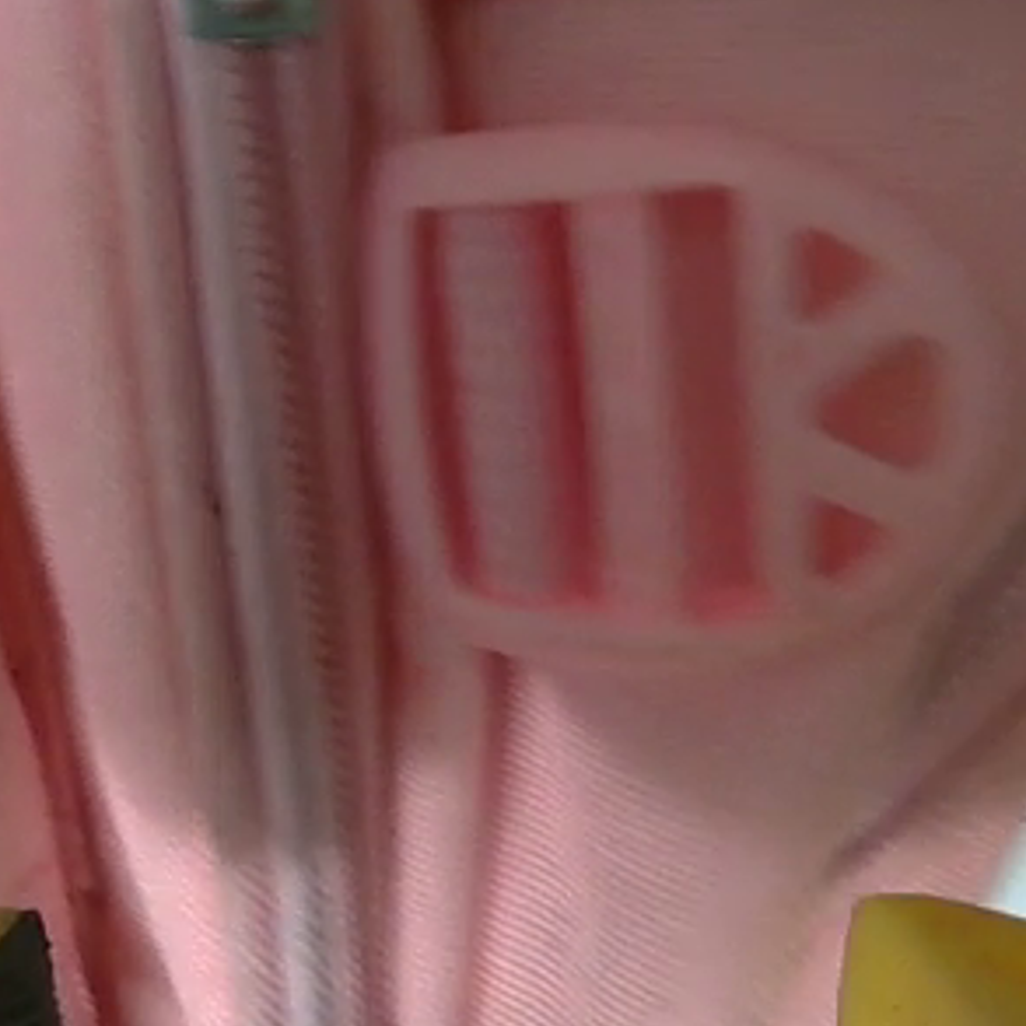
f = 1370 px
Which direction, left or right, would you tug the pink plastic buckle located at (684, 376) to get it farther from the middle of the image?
right
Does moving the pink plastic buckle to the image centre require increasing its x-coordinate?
no
